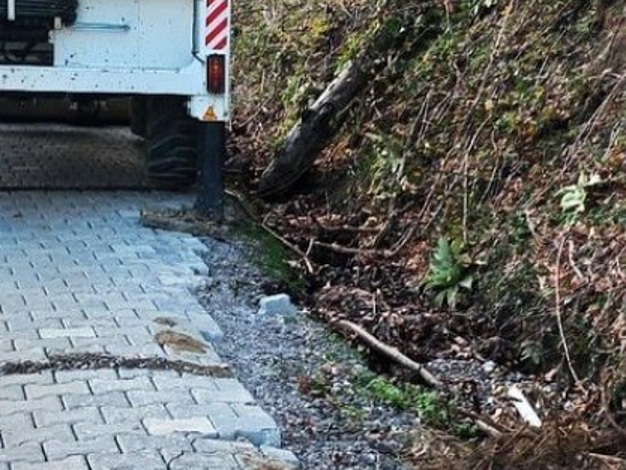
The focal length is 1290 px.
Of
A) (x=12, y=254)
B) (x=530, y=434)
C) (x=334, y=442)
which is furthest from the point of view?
(x=12, y=254)

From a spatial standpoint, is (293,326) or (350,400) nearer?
(350,400)

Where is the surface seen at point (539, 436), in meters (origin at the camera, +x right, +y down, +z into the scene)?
(0.70, 0.62, 3.96)

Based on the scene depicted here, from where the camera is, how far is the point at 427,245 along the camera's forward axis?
6929 millimetres

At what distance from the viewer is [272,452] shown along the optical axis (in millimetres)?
4644

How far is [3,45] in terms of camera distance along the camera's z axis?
25.8ft

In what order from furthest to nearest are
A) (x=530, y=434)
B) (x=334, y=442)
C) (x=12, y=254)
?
(x=12, y=254) → (x=334, y=442) → (x=530, y=434)

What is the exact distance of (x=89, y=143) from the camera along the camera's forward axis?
1146cm

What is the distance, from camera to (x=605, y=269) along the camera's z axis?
17.9ft

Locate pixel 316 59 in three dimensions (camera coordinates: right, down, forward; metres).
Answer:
(0.03, -1.44, 10.51)

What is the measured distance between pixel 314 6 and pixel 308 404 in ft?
22.8

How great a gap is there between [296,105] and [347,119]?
158 centimetres

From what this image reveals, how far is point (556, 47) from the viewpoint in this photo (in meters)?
6.93

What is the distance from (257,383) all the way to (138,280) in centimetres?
161

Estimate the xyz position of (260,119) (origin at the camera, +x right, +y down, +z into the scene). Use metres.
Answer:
(-0.45, -1.01, 11.18)

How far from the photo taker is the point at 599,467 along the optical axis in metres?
3.73

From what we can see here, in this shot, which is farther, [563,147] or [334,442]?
[563,147]

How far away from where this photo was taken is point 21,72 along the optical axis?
7.86 metres

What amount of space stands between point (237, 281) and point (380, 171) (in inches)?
52.8

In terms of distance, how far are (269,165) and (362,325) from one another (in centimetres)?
304

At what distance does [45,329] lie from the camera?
5.92 m

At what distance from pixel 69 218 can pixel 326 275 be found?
78.4 inches

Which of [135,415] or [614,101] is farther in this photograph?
[614,101]
